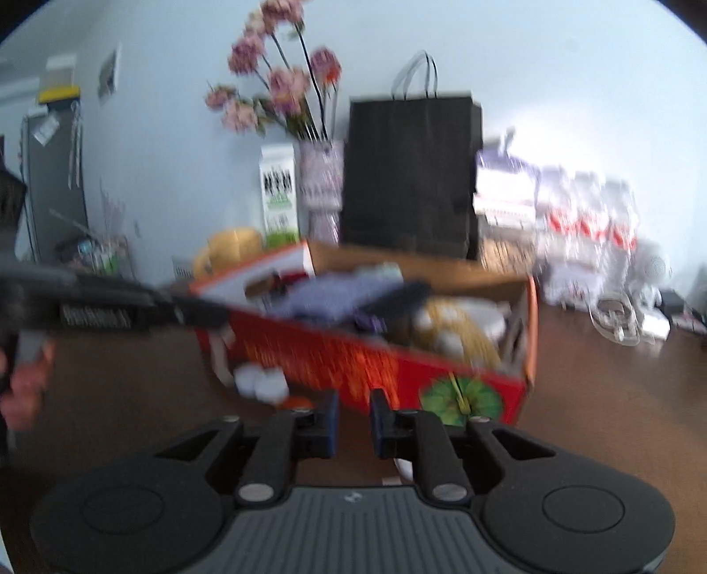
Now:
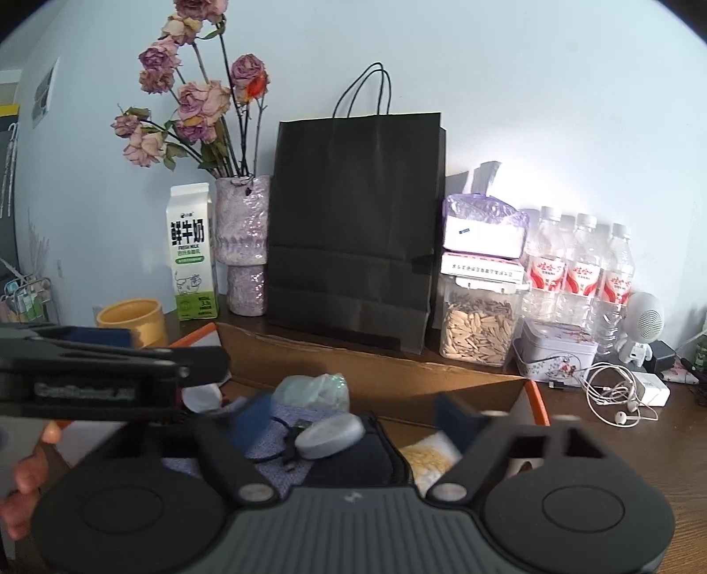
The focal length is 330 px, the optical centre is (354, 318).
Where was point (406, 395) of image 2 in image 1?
[442, 287]
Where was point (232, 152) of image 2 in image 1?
[312, 122]
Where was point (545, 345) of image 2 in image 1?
[558, 273]
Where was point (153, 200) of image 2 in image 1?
[238, 161]
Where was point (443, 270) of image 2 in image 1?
[476, 211]
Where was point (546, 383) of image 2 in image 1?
[560, 305]
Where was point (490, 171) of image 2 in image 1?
[509, 135]
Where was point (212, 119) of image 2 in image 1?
[297, 97]
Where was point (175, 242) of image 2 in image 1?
[267, 191]
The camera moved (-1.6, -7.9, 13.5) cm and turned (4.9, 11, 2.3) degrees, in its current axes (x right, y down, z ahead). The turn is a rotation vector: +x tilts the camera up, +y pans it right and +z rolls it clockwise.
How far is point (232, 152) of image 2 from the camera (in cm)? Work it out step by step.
Same point in image 1: (312, 122)
Lens distortion: too large to triangulate
Depth ≈ 46.4 cm
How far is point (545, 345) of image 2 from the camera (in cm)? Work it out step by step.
Same point in image 1: (558, 273)
Lens distortion: too large to triangulate
Depth ≈ 37.1 cm
